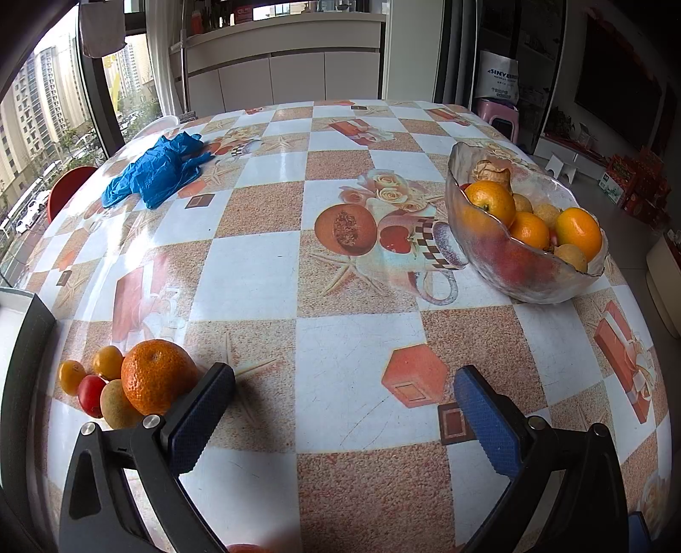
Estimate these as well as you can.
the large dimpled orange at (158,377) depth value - 8.4 cm
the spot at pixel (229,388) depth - 10.2 cm
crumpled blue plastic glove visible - YES
